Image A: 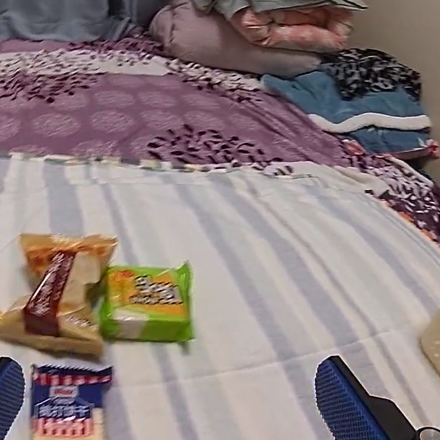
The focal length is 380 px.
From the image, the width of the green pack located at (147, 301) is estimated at 0.07 meters.
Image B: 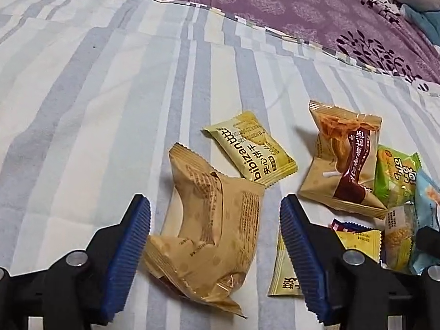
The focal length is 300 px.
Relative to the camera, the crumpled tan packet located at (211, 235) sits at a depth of 0.16 meters.
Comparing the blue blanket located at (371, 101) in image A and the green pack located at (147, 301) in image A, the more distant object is the blue blanket.
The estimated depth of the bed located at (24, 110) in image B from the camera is 0.22 meters.
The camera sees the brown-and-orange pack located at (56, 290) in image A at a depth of 0.25 meters.
